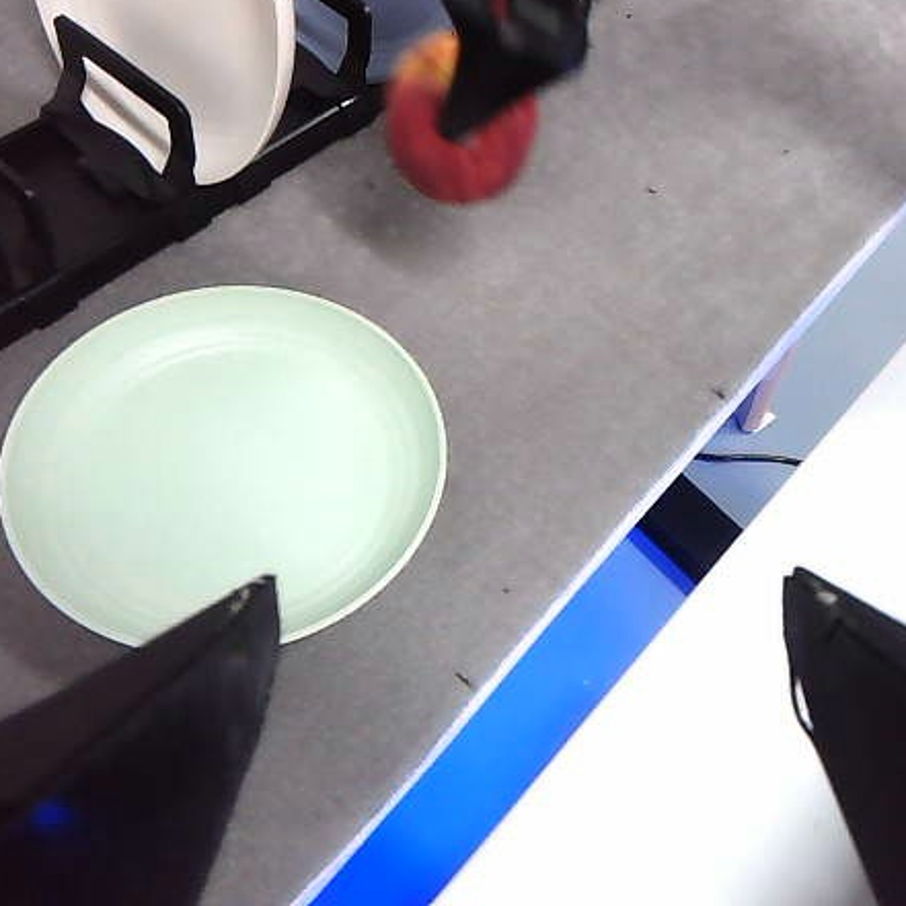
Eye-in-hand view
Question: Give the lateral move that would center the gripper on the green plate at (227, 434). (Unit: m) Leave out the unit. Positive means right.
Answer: -0.154

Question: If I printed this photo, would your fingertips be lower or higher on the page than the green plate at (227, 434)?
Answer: lower

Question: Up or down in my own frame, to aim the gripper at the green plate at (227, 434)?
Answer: down

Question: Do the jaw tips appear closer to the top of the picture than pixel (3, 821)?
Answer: yes

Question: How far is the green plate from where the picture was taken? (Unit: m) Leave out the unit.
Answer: 0.470

